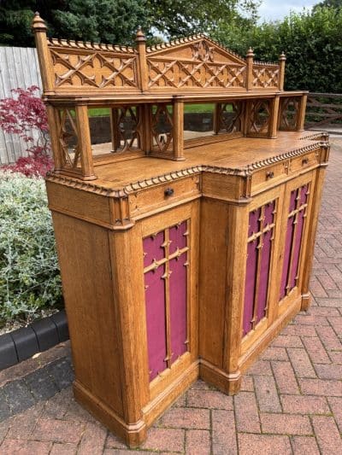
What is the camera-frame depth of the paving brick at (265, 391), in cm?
253.9
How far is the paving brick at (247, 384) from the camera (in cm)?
262.9
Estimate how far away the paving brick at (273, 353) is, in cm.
292.6
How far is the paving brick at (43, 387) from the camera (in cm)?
257.4
